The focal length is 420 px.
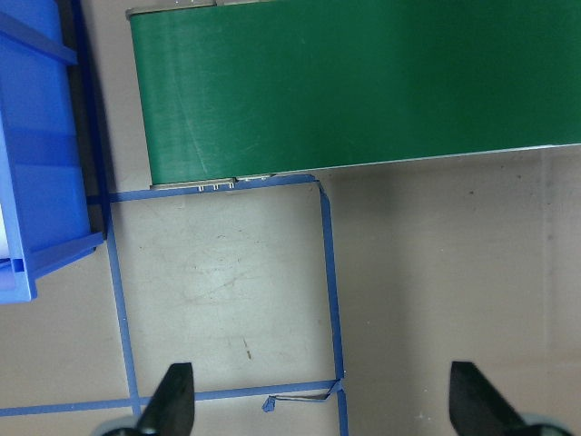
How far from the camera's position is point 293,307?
0.475 meters

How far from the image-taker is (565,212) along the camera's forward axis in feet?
1.513

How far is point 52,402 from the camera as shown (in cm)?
48.9

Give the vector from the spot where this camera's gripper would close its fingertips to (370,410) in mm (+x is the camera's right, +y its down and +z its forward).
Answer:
(78, 164, 330)

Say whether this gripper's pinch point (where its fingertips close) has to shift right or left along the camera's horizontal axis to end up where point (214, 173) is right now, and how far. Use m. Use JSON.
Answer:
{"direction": "left", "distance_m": 0.085}

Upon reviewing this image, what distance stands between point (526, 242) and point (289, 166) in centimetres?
28.3

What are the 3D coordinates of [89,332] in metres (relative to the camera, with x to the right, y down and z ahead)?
(-0.231, 0.129, 0.478)

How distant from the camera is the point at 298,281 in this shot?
47.1 centimetres

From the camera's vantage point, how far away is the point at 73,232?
0.424 metres

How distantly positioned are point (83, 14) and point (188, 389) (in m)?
0.440

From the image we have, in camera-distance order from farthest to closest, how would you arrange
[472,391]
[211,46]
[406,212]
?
[406,212], [211,46], [472,391]

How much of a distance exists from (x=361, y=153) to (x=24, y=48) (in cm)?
31.0

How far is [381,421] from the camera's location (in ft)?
1.614

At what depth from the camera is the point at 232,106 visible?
38.3cm

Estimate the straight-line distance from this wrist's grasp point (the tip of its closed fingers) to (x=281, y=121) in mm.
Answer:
269

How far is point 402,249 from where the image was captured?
18.38 inches

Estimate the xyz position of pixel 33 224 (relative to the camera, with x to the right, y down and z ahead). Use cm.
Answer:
(-22.0, 0.4, 35.6)

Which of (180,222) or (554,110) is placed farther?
(180,222)

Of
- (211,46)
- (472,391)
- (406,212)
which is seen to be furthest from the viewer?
(406,212)

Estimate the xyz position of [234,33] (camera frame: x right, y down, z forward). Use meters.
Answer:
(-0.052, -0.166, 0.374)

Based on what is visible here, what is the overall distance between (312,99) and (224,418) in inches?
14.61

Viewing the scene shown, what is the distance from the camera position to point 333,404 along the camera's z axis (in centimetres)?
48.9

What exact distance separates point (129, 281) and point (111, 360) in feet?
0.317

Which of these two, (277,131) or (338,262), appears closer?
(277,131)

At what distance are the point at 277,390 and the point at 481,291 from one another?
258mm

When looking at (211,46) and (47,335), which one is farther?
(47,335)

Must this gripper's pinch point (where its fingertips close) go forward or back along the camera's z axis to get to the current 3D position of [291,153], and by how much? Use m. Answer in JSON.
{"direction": "forward", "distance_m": 0.227}
